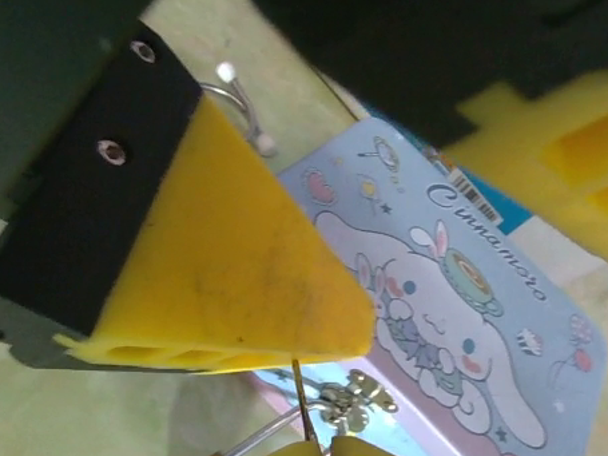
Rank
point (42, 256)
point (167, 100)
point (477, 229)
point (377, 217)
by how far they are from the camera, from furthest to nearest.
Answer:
1. point (477, 229)
2. point (377, 217)
3. point (167, 100)
4. point (42, 256)

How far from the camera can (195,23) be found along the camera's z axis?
1.253 ft

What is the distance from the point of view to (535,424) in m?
0.205

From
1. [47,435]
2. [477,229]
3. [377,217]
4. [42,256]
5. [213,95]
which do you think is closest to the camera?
[42,256]

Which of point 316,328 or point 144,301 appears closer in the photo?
point 144,301

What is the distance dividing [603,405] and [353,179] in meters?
0.264

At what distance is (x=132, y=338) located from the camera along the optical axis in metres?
0.080

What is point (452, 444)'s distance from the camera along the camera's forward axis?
7.10 inches

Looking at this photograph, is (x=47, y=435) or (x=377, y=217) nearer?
(x=47, y=435)

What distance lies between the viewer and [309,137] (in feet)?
1.209

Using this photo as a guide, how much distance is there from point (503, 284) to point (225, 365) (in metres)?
0.181

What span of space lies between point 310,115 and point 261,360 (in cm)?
29.9

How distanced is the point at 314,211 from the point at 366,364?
0.218ft

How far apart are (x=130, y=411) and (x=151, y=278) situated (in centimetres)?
14.7

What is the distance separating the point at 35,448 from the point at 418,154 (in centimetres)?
21.9

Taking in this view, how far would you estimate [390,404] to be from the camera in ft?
0.617

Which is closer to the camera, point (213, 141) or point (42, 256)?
point (42, 256)

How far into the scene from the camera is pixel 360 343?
0.373 feet

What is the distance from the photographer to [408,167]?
26.6 cm

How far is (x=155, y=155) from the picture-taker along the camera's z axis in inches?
3.72

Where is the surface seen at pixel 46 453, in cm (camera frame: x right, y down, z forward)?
(-9.5, 8.3, 18.6)

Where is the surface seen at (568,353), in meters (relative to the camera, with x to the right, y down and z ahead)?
(0.126, 0.060, 0.241)

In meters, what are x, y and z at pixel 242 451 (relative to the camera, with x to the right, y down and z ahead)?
(-0.026, 0.094, 0.214)
